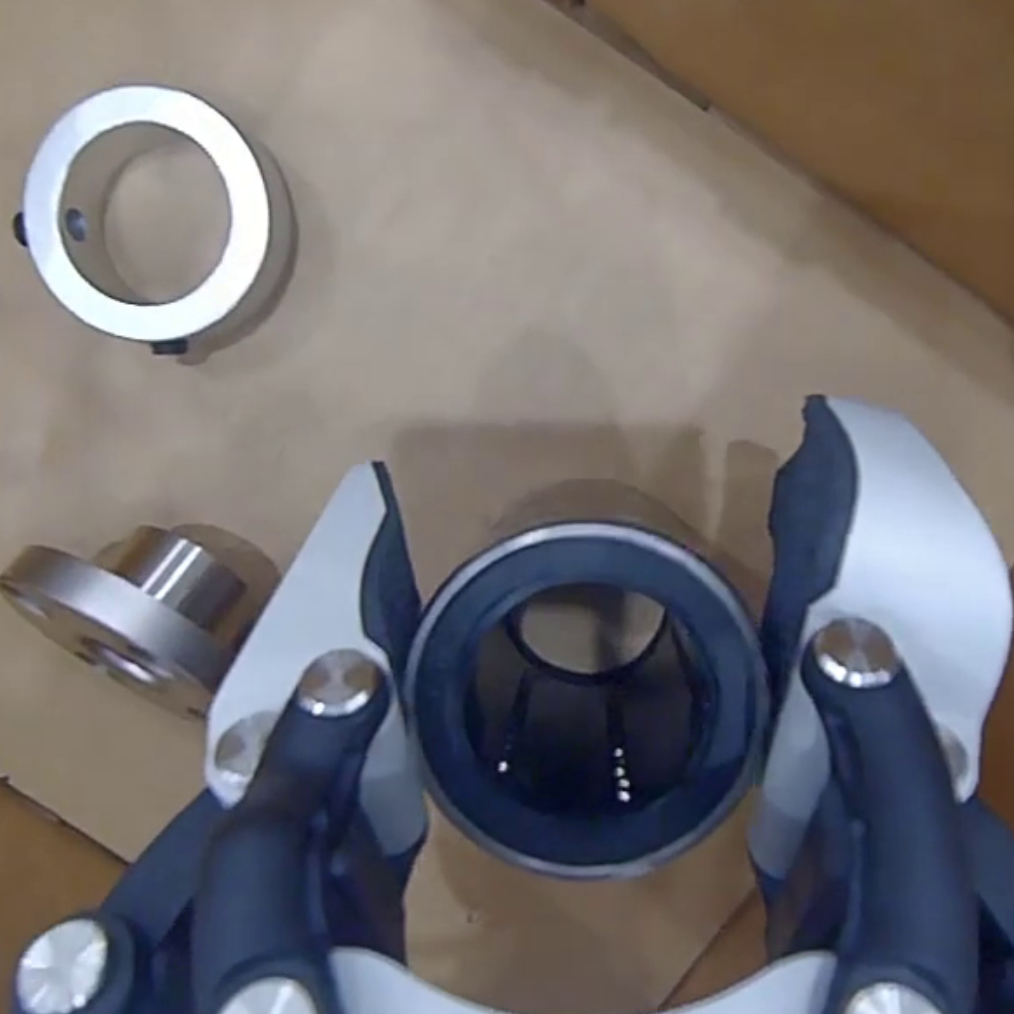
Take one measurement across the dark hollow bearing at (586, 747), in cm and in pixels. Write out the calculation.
Actual span ≈ 4.4 cm
Opposite edges: (586, 522), (586, 875)
Span in pixels = 875 - 522 = 353 px
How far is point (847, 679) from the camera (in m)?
0.08
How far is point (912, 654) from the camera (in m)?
0.08
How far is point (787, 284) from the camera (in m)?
0.17
